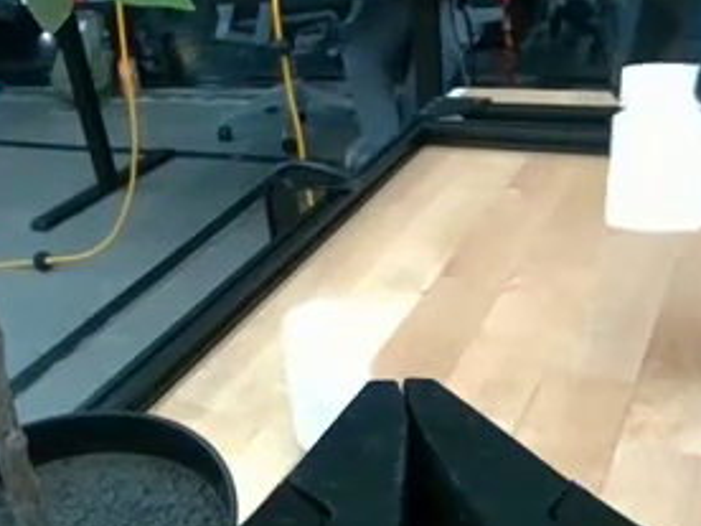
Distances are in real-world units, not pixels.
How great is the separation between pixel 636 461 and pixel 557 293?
15.1cm

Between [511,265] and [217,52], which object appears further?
[217,52]

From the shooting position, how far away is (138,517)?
25.7 centimetres

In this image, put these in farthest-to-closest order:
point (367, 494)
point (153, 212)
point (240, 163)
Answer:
point (240, 163)
point (153, 212)
point (367, 494)

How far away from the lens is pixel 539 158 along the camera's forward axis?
69.4 centimetres

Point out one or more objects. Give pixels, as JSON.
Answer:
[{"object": "plant pot", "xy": [57, 506]}]

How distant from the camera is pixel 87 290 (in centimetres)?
219.2

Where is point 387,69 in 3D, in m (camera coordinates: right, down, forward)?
(0.099, -0.543, 2.332)

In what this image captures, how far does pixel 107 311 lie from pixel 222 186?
0.790 metres

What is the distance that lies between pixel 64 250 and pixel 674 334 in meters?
2.235

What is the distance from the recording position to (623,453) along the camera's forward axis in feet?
1.242

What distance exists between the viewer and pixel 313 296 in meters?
0.532

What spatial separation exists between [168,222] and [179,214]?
59 millimetres

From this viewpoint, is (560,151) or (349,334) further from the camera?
(560,151)

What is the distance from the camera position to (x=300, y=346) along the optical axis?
0.374 metres

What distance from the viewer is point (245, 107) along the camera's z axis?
337.6 cm

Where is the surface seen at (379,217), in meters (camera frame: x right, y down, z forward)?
(0.021, -0.035, 0.628)

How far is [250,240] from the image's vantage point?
7.699 feet
